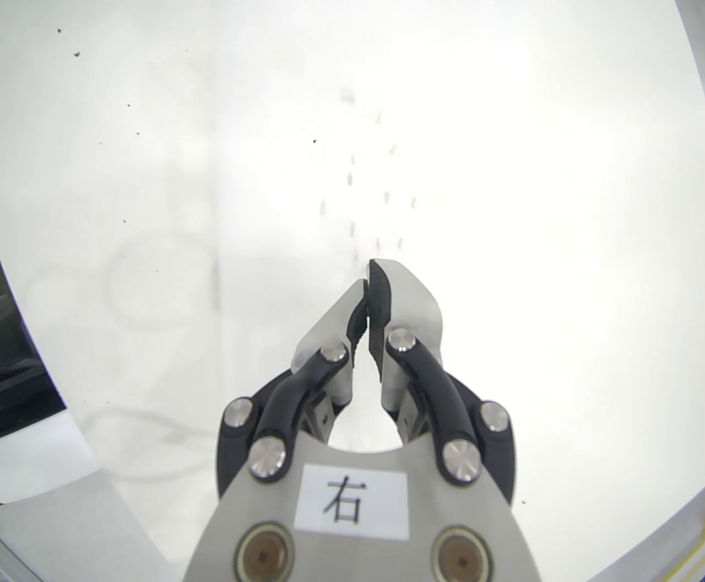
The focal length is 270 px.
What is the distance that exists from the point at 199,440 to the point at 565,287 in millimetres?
280

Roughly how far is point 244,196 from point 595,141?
0.825 ft

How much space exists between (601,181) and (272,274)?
24.6 centimetres

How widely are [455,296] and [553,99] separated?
15.7 centimetres

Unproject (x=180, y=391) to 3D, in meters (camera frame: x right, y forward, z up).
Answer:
(-0.115, 0.160, -0.074)

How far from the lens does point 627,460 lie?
0.22m

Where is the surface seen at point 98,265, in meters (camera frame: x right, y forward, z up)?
(-0.161, 0.148, 0.007)

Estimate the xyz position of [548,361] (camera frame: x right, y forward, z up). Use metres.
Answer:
(0.144, 0.194, -0.065)

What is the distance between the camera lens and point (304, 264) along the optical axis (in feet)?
0.53

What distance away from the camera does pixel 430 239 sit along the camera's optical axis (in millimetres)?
172

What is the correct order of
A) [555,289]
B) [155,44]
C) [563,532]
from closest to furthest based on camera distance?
[155,44] → [555,289] → [563,532]

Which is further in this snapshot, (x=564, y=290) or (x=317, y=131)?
(x=564, y=290)

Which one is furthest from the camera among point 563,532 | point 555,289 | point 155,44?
point 563,532

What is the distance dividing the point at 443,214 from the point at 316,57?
0.13 metres

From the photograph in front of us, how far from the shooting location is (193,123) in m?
0.15

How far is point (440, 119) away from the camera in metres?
0.17

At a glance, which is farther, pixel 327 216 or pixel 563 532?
pixel 563 532

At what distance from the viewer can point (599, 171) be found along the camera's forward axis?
0.612 feet

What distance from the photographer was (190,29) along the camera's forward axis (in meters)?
0.14

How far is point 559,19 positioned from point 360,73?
0.16 meters

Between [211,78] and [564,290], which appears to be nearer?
[211,78]

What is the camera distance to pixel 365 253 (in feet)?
0.55

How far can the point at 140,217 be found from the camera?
0.15 m
